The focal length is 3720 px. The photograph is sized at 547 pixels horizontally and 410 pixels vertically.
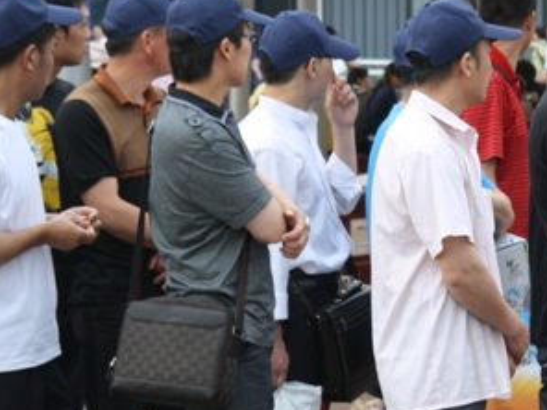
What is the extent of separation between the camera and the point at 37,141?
13050 mm

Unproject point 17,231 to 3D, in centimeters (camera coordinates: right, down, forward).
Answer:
(-74, 8, 1073)

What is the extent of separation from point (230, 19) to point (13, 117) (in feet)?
2.81

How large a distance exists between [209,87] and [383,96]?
60.9ft

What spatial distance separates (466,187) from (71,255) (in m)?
2.99

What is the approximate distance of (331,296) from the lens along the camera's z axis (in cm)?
1228

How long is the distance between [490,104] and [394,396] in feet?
9.43

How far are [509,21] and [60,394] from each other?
2654 millimetres

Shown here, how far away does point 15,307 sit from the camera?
10805mm

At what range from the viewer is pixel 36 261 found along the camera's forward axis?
10939mm

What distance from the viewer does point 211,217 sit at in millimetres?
10414

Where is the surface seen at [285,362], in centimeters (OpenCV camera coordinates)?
(4, 50, 1179)

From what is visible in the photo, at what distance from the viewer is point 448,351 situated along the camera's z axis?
9973mm

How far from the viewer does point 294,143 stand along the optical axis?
11986 millimetres

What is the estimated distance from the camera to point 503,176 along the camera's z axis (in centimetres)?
1298

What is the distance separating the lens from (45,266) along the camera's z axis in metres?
11.0

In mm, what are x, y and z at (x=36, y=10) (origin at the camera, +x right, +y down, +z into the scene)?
(-698, -573, 10930)

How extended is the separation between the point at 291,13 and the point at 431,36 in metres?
1.99
